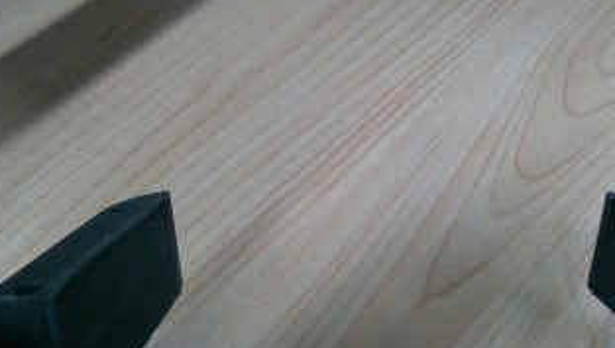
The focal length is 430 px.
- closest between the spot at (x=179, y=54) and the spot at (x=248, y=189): The spot at (x=248, y=189).
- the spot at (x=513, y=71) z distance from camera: 17.6 centimeters.
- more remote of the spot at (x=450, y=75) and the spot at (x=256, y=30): The spot at (x=256, y=30).
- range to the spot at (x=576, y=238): 12.7 centimeters.
